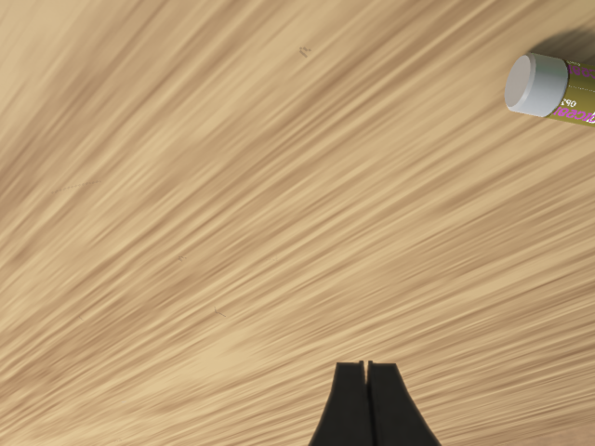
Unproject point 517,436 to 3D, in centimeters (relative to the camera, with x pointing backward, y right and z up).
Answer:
(-36.3, 14.3, -13.9)

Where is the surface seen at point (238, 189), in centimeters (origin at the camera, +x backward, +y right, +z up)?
(-21.5, -2.3, 1.3)

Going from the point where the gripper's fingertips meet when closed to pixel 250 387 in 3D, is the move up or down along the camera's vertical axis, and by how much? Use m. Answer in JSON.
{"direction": "down", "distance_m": 0.073}

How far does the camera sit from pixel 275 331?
289mm

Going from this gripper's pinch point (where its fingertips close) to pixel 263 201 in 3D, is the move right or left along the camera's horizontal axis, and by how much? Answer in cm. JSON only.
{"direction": "left", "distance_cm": 2.5}

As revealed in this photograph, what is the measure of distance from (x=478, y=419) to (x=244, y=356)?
6.10 inches

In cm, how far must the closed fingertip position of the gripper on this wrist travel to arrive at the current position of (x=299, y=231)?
13.3

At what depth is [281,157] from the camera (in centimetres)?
20.1

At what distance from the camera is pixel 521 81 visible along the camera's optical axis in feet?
0.524

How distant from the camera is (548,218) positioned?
0.215m

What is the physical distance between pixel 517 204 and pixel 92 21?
0.524 ft

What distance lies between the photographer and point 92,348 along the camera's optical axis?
317 millimetres

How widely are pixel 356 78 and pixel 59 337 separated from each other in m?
0.229

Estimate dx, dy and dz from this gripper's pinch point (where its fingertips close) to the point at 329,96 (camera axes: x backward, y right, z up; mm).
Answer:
(-81, -2, 68)

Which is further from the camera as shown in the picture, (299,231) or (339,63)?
(299,231)

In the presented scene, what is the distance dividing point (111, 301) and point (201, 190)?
98mm

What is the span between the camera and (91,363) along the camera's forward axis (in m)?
0.330

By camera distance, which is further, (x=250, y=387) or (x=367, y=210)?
(x=250, y=387)

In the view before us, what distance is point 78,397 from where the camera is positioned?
36.6cm

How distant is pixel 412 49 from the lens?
16.7cm

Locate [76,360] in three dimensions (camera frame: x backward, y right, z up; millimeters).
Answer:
(-329, -130, -81)

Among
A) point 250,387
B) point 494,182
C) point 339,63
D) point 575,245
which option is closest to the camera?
point 339,63

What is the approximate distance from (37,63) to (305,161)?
9.4 centimetres

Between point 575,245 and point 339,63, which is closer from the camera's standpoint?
point 339,63

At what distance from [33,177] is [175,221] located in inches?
2.22

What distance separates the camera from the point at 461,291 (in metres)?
0.253

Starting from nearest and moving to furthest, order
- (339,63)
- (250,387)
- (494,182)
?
(339,63), (494,182), (250,387)
